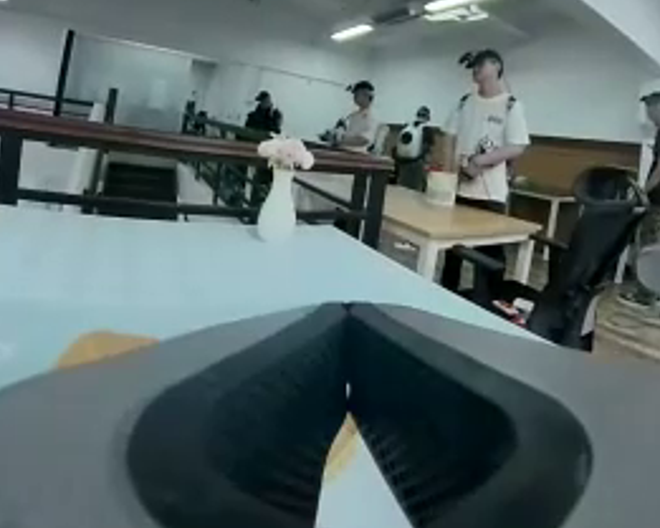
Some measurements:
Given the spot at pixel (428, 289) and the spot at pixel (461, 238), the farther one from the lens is the spot at pixel (461, 238).
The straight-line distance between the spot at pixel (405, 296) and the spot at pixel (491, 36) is 5.45 m.
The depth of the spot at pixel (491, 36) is 4.58 m.
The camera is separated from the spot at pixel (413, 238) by 1.57 m.
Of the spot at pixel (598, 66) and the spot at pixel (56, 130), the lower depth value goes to the spot at pixel (56, 130).
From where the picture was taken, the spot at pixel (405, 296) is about 0.83 m away.
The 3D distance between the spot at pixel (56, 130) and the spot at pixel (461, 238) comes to 1.48 m.
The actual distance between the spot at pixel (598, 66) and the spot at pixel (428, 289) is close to 4.58 m.
